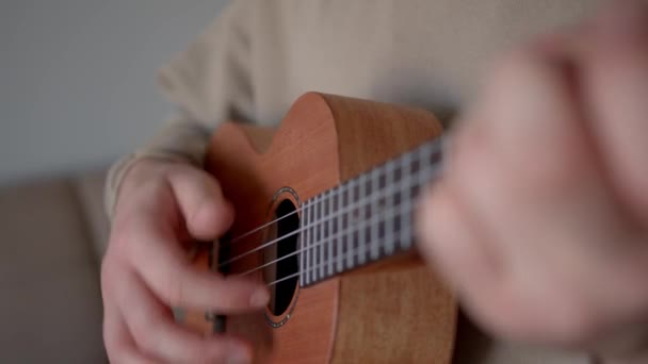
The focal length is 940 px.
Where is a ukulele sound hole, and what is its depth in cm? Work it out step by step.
Position in the image: (282, 259)
Edges: (278, 315), (287, 199)
Apparent size = √((287 - 278)² + (315 - 199)²) = 116 px
Physical size ≈ 6.0 cm
Depth = focal length × physical size / apparent size = 940 × 6.0 / 116 = 48.6 cm
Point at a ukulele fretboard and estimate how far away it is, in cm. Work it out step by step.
Position in the image: (365, 215)
Edges: (300, 270), (441, 142)
Apparent size = √((441 - 300)² + (270 - 142)²) = 190 px
Physical size ≈ 7.8 cm
Depth = focal length × physical size / apparent size = 940 × 7.8 / 190 = 38.6 cm
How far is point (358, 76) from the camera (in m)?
0.535
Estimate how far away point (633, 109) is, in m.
0.284
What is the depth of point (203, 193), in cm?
52.4
